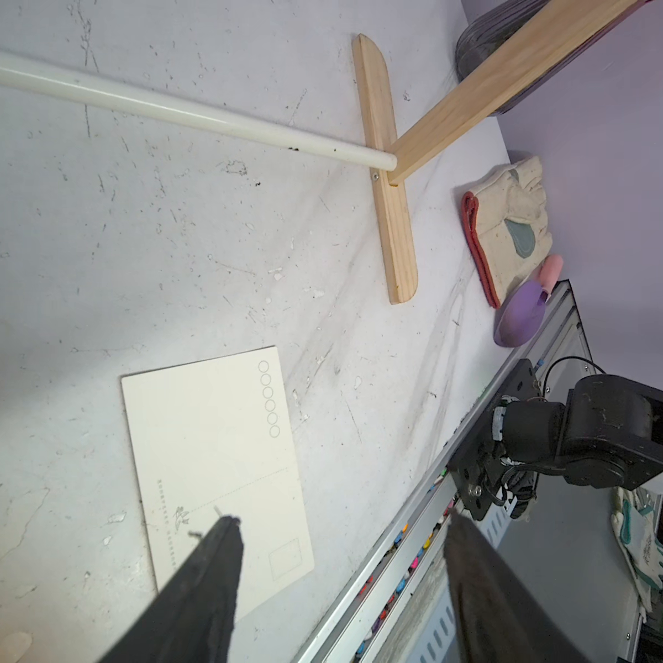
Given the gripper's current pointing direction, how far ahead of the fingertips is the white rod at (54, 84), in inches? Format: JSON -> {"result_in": 6.2}
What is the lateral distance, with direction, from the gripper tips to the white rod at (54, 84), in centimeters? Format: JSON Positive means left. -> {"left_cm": 15.0}
